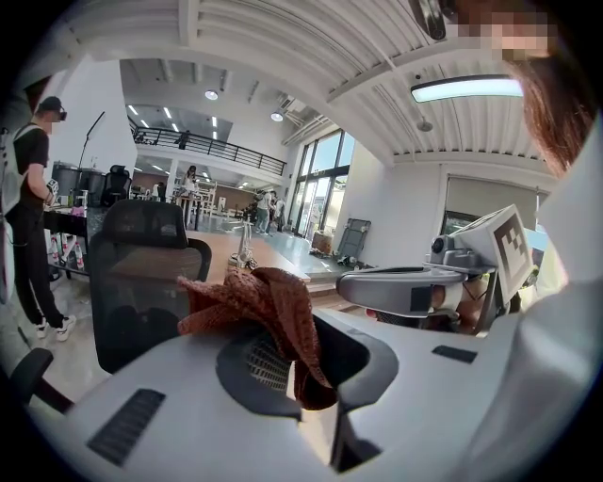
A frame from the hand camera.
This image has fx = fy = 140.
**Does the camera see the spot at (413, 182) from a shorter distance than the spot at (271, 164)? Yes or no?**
Yes

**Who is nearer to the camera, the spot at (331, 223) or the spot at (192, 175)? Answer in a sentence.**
I'd say the spot at (192, 175).

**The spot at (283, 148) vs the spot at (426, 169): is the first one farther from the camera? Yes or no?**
Yes

